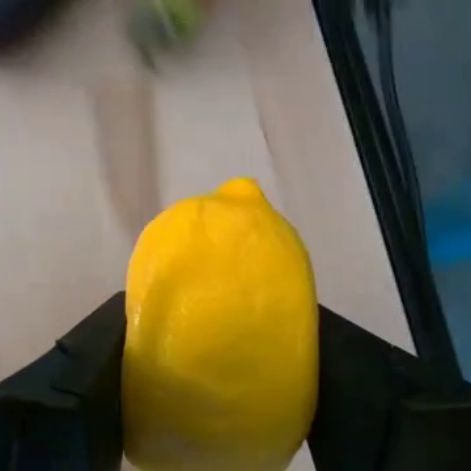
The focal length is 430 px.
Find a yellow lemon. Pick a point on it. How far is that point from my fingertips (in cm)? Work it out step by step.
Where the fingertips would meet: pixel (217, 313), depth ≈ 11.0 cm
Yellow lemon: pixel (223, 326), depth ≈ 7.7 cm
Ahead = object depth - fingertip depth = 7.7 - 11.0 = -3.3 cm
Right of the fingertips ≈ -0.2 cm
Down from the fingertips ≈ -0.3 cm
Distance = sqrt(ahead^2 + right^2 + down^2) = sqrt((-3.3)^2 + (-0.2)^2 + (-0.3)^2) = 3.3 cm
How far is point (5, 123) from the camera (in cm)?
18.8
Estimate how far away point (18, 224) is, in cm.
18.1
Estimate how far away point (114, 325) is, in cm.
8.4
